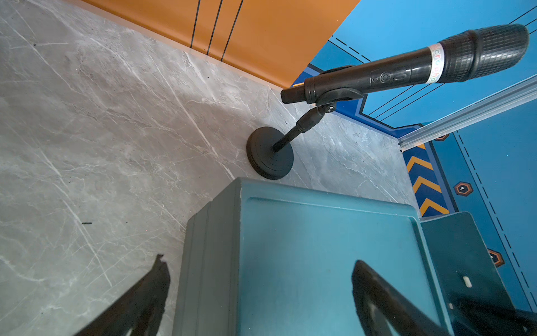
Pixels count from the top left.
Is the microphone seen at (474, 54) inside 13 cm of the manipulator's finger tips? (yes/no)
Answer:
No.
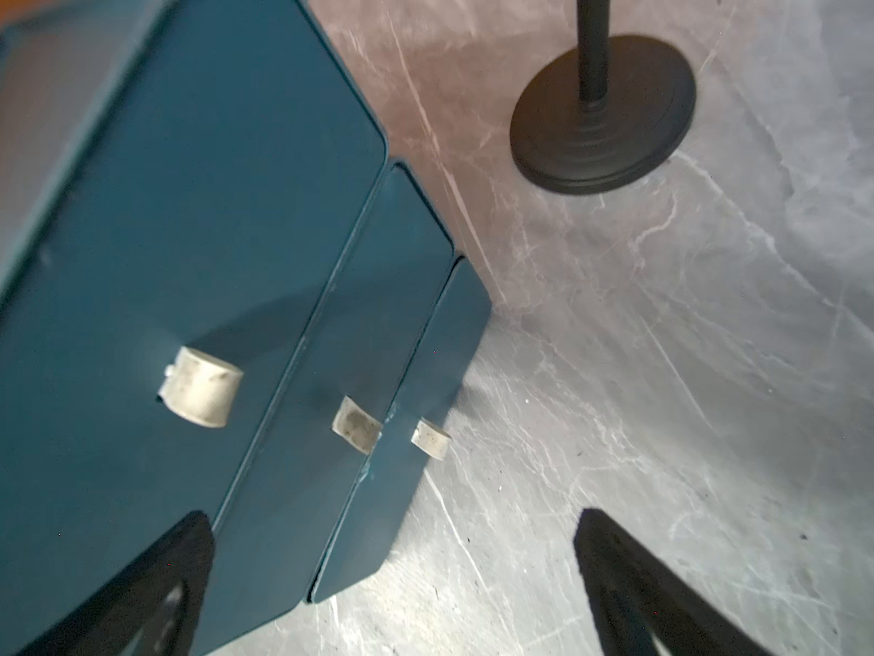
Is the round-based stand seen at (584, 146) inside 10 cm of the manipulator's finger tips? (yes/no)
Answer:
No.
